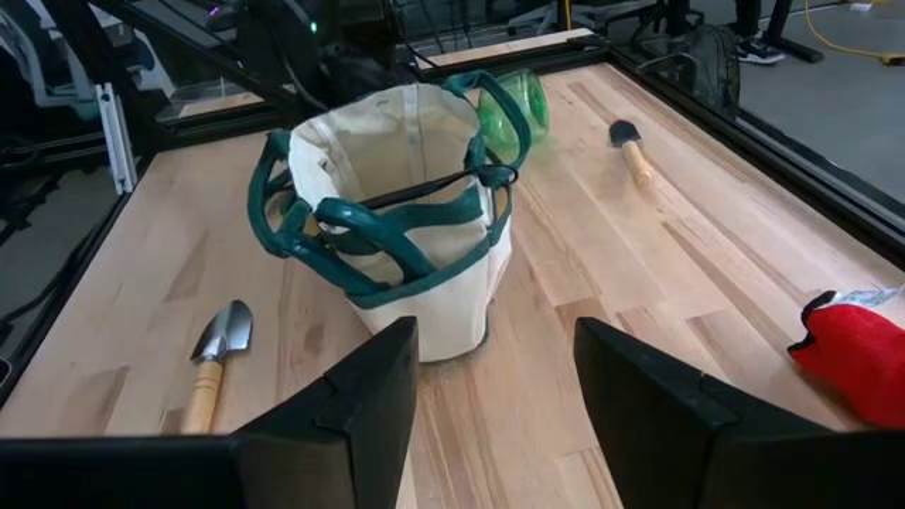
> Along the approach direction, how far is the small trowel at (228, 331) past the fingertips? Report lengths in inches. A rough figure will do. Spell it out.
ten inches
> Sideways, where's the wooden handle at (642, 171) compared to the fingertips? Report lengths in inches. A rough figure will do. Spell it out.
seven inches right
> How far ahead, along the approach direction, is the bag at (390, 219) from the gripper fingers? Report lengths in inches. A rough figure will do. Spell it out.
six inches
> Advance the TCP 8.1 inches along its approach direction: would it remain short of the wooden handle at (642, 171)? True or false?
true
